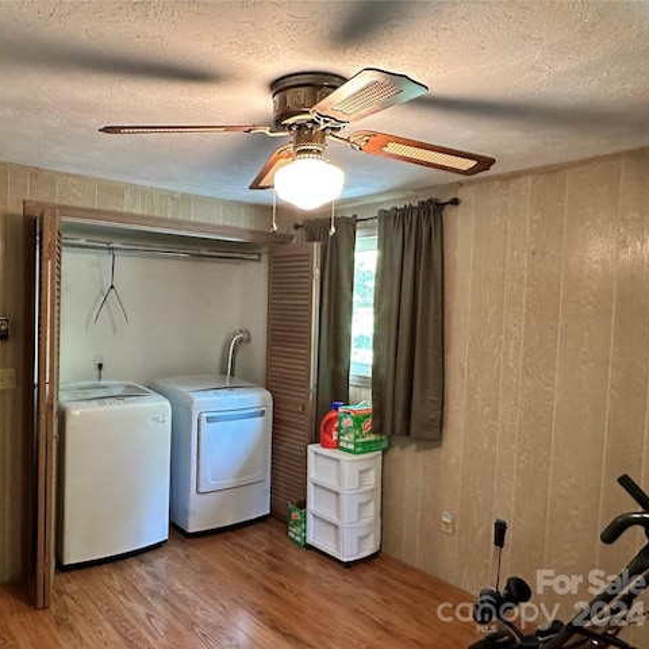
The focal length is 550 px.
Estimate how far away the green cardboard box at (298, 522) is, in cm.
366.0
